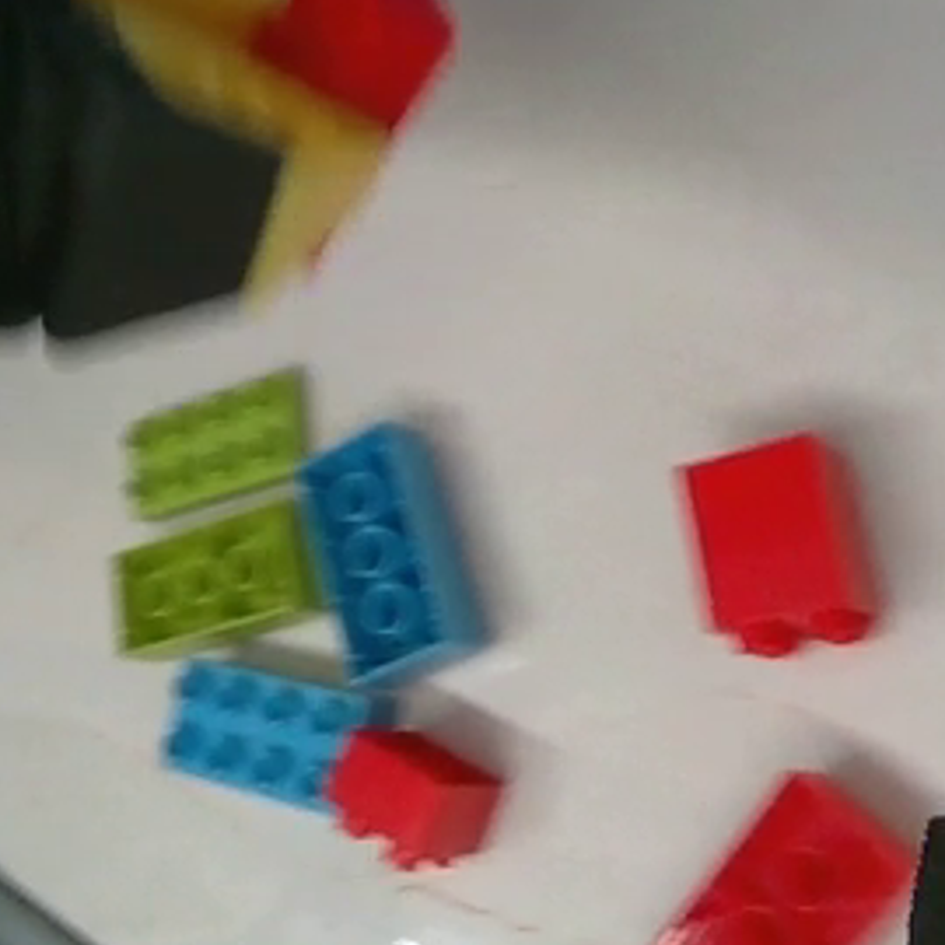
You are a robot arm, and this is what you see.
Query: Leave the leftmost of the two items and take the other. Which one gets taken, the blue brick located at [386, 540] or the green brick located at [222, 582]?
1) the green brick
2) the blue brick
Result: 2) the blue brick
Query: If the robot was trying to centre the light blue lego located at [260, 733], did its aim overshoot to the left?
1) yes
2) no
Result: 2) no
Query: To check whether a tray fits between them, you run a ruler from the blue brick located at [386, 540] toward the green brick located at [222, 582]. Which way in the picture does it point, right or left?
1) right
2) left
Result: 2) left
